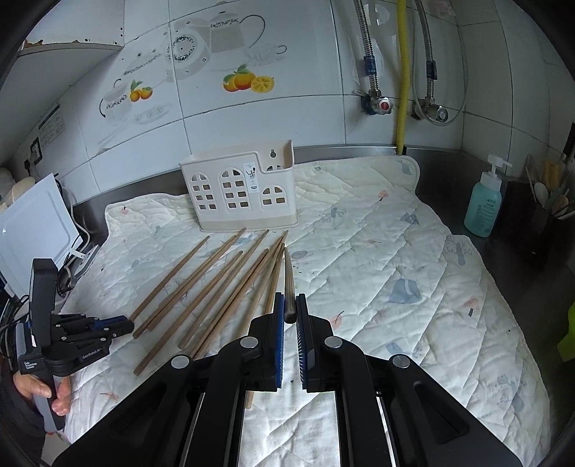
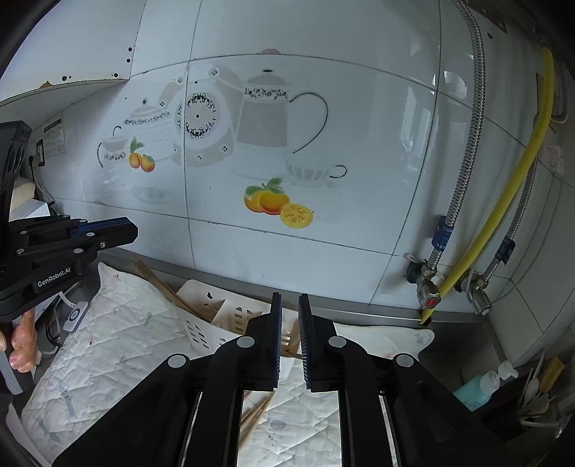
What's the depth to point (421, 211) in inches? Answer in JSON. {"answer_in": 10.6}
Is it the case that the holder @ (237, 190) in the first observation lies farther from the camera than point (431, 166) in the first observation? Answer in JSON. {"answer": false}
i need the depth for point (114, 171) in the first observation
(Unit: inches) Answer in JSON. {"answer_in": 16.7}
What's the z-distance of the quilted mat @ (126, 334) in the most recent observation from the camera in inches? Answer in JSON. {"answer_in": 13.6}
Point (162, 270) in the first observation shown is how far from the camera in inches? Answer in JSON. {"answer_in": 12.9}
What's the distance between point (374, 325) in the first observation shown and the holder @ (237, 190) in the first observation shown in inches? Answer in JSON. {"answer_in": 11.1}
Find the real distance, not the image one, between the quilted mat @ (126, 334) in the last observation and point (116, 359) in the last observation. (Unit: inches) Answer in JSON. {"answer_in": 2.5}
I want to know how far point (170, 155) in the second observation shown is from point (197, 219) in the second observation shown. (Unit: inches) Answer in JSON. {"answer_in": 4.5}
